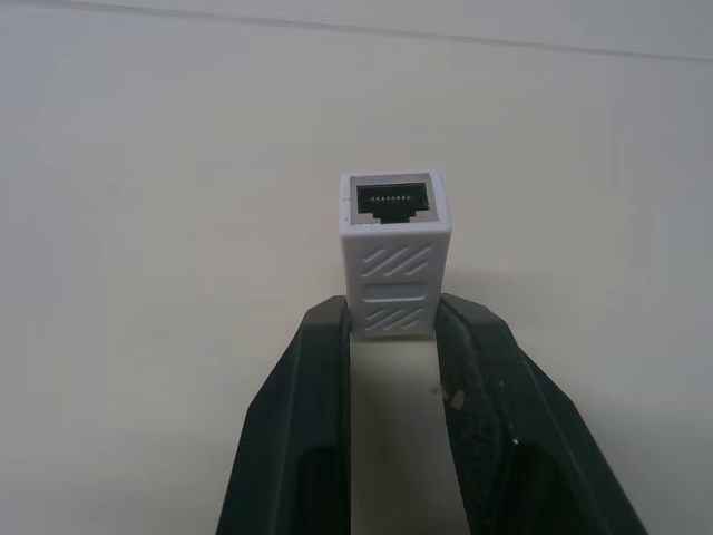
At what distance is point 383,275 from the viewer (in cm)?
8.8

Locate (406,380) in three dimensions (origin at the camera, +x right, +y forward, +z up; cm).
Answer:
(1.1, 10.3, -2.6)

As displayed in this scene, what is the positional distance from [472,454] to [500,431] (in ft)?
0.037

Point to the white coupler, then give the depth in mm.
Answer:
[391,252], 84 mm

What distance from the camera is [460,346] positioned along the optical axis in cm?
7.6

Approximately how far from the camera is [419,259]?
8.5cm

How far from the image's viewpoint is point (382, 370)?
104 mm

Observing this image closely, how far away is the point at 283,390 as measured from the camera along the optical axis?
6.6 centimetres

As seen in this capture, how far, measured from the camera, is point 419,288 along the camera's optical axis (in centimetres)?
9.1

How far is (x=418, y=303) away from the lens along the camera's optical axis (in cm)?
9.4

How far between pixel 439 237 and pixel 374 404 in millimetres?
42

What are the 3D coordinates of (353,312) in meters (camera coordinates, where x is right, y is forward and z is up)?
(-0.001, 0.095, -0.010)

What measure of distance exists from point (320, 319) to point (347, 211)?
0.021 metres

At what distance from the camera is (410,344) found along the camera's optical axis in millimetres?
107

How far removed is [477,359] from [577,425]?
0.016 meters
